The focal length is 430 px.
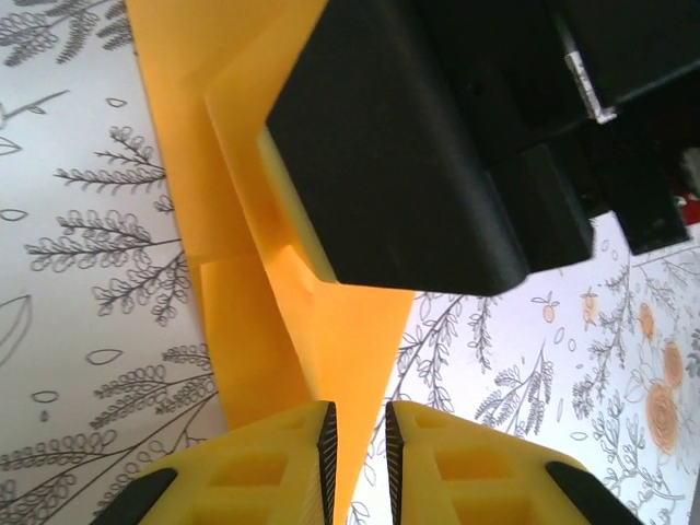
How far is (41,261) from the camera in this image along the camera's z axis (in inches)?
3.72

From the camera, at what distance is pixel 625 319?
0.802ft

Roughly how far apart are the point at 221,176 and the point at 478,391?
122 millimetres

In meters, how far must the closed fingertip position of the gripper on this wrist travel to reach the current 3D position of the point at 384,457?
0.05

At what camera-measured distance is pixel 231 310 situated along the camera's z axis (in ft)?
0.38

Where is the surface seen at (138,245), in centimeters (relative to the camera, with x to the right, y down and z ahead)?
(-5.4, -0.4, 10.7)

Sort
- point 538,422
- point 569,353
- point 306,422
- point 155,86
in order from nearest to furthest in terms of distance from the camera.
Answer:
point 306,422 → point 155,86 → point 538,422 → point 569,353

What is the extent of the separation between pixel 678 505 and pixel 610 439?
3.03 inches

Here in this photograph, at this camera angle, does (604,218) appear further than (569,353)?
Yes

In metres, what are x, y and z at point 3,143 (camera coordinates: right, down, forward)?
(-0.079, -0.027, 0.095)

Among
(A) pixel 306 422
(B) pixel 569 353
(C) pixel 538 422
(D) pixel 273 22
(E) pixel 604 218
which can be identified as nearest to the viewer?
(A) pixel 306 422

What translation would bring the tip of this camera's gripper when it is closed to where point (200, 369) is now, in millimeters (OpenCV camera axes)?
(-41, -7, 16)

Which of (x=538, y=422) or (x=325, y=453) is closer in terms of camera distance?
(x=325, y=453)

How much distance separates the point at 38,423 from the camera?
0.09 meters

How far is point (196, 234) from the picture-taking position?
0.376 ft

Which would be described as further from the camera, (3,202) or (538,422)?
(538,422)

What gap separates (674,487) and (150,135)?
314mm

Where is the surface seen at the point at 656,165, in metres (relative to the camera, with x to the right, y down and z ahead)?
(0.047, -0.015, 0.066)

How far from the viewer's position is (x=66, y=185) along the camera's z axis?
100mm

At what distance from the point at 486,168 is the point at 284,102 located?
3.9 cm

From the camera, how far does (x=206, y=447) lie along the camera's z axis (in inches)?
2.76

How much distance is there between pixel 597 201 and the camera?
73 mm

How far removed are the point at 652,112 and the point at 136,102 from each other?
116 mm

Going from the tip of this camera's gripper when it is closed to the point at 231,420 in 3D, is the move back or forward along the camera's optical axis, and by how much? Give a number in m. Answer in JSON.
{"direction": "forward", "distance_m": 0.017}

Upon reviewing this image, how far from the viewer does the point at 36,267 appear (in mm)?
94

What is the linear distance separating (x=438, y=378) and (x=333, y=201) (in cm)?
9.7

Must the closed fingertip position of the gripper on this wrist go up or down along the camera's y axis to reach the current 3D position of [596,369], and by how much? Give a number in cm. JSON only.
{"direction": "down", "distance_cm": 2.0}
